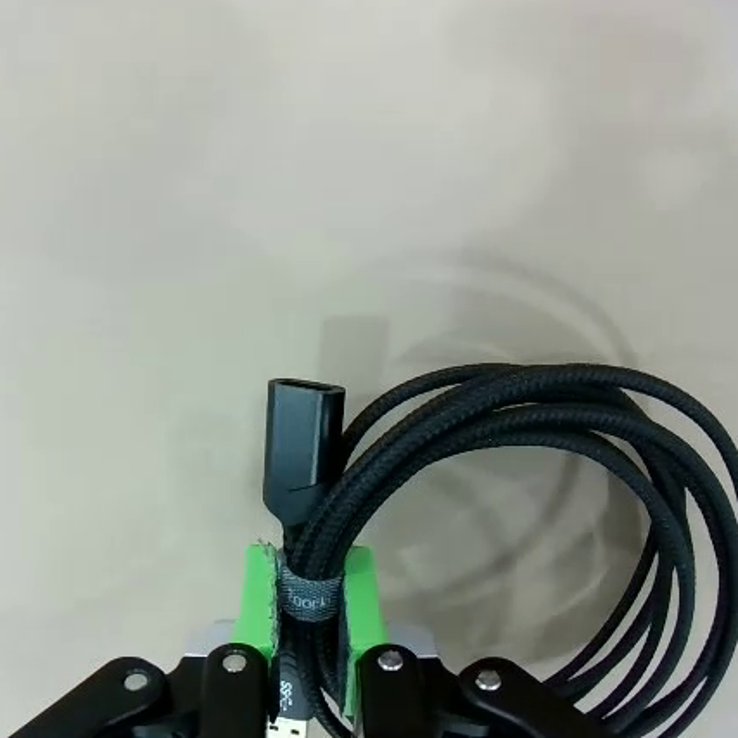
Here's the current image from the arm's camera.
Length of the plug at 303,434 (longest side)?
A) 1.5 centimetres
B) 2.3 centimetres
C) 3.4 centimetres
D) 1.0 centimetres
C
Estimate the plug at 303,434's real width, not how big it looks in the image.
1.6 centimetres.
